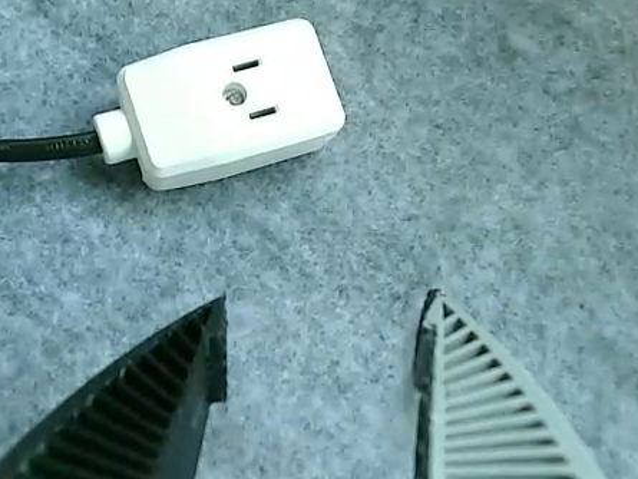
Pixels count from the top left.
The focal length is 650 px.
[INFO] breadth of the white plug @ x=217, y=108 (meters): 0.032
[INFO] measured depth of the white plug @ x=217, y=108 (meters): 0.150
[INFO] the white plug @ x=217, y=108 major axis length (meters): 0.057
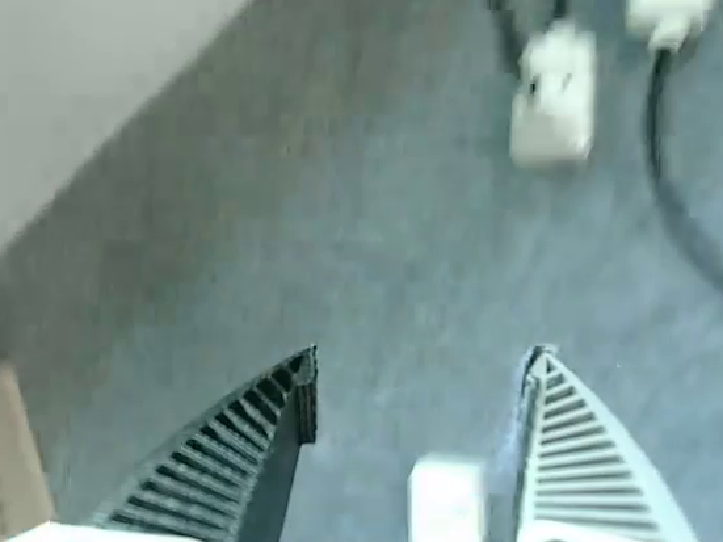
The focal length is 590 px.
[INFO] breadth of the white outlet block @ x=551, y=129 (meters): 0.030
[INFO] measured depth of the white outlet block @ x=551, y=129 (meters): 0.232
[INFO] the white outlet block @ x=551, y=129 major axis length (meters): 0.064
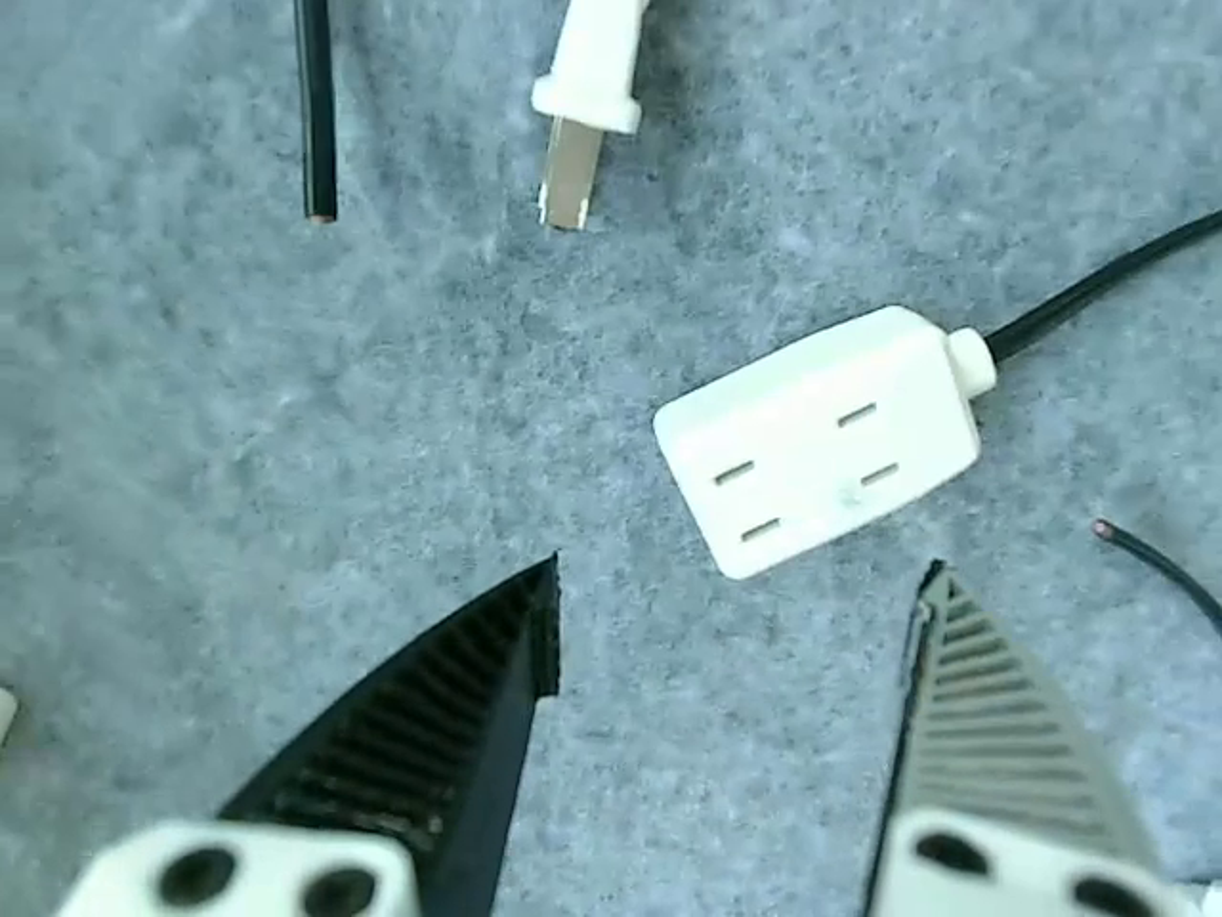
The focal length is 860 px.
[INFO] breadth of the plug @ x=850, y=421 (meters): 0.032
[INFO] measured depth of the plug @ x=850, y=421 (meters): 0.139
[INFO] the plug @ x=850, y=421 major axis length (meters): 0.056
